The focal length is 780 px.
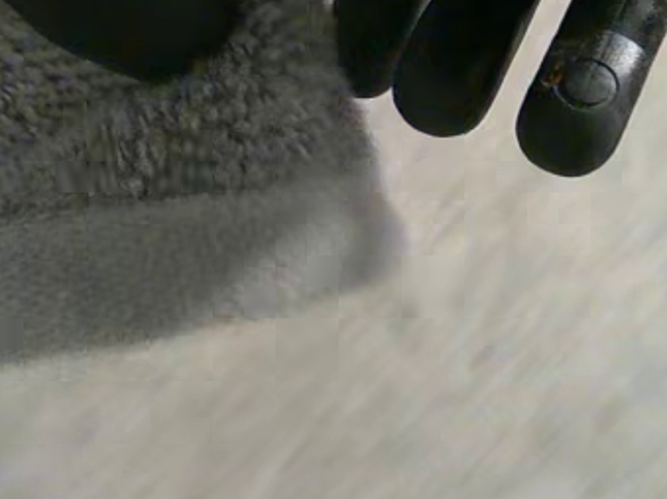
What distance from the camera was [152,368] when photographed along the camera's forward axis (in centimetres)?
52.2

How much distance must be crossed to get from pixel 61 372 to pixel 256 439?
5.25 inches

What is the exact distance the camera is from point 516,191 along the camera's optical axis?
58.9cm

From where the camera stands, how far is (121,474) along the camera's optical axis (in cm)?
50.8

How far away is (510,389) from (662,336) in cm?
12.7

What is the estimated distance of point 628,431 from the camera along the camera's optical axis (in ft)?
1.874

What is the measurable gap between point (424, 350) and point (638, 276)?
178mm

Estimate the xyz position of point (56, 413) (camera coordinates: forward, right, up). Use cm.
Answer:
(50.6, -17.6, -10.3)

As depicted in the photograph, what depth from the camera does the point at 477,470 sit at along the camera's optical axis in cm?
54.9

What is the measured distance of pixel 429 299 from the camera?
0.563 m

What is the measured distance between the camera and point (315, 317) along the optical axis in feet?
1.796

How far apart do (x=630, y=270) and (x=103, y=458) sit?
397 millimetres

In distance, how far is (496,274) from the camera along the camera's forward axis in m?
0.575

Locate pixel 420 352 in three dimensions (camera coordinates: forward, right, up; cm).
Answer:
(55.6, 6.1, -7.1)

